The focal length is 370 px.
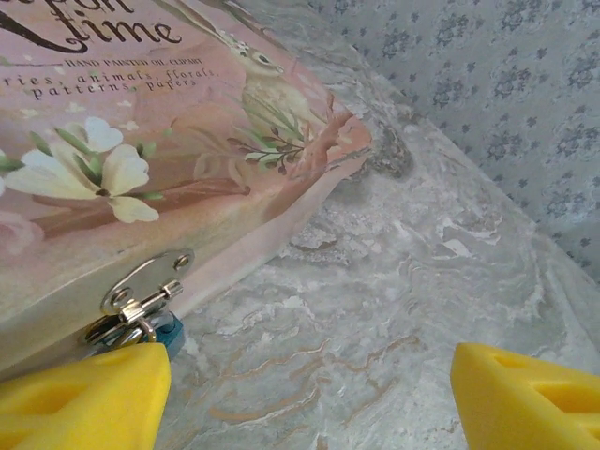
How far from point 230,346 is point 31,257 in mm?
115

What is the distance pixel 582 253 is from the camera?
49.9 centimetres

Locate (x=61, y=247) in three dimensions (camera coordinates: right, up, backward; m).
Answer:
(-0.038, -0.004, -0.059)

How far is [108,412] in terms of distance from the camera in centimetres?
6.8

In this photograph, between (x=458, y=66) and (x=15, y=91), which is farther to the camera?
(x=458, y=66)

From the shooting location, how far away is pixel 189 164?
0.08 meters

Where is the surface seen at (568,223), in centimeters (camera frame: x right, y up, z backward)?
(37.2, 0.2, -50.0)

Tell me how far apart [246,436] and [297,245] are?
0.11 meters

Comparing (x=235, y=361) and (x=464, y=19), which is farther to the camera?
(x=464, y=19)

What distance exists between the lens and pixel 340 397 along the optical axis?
173mm

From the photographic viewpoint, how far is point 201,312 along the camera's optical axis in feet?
0.54

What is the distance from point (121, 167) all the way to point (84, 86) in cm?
2.5

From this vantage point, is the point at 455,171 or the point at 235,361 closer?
the point at 235,361

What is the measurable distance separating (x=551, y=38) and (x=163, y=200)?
0.57 metres

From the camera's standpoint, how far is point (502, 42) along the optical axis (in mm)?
490

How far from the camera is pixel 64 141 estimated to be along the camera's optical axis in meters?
0.07

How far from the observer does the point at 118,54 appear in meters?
0.10

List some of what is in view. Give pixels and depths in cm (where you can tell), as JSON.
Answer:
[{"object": "small padlock", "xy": [167, 332]}, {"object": "pink painted box", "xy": [141, 159], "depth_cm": 7.8}, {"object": "metal hasp", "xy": [141, 286]}]
